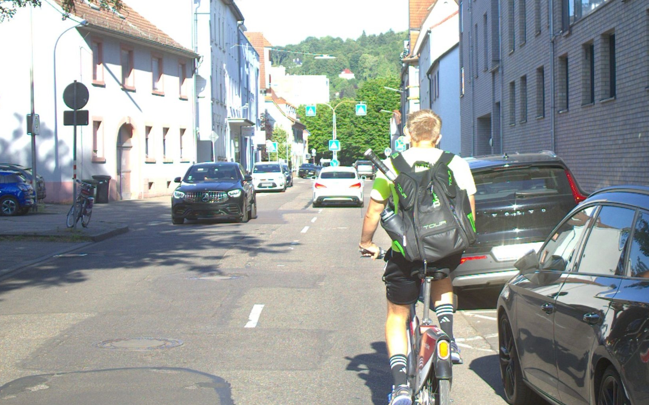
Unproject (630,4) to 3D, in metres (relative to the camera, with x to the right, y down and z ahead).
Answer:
(5.37, -3.46, 23.85)

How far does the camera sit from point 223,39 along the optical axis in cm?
6830

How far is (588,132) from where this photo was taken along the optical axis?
2867cm

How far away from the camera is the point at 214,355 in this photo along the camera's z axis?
11.2 metres

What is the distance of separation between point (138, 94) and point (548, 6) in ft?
83.2

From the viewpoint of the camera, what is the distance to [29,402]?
897 cm

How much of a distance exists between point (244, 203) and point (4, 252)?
11.2 m

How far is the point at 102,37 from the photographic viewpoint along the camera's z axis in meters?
51.9

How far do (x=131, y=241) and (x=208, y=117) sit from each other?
4125cm

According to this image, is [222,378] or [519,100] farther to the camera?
[519,100]

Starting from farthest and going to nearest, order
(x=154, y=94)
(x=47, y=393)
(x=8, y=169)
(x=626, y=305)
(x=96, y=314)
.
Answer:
(x=154, y=94), (x=8, y=169), (x=96, y=314), (x=47, y=393), (x=626, y=305)

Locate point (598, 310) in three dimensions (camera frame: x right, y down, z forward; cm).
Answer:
(136, 53, 677)

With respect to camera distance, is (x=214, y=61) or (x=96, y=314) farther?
(x=214, y=61)

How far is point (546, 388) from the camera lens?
795cm

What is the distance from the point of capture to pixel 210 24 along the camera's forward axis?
6815cm

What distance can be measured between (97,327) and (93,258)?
10138mm

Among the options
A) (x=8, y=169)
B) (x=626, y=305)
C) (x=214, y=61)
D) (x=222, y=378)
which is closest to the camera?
(x=626, y=305)

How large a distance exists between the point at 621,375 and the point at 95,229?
941 inches

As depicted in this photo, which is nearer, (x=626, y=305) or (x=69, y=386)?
(x=626, y=305)

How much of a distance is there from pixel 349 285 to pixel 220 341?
589 cm

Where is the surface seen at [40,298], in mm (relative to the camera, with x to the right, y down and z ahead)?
(-3386, 1142, 16198)

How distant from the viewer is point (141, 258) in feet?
73.3

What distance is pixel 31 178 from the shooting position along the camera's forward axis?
144ft
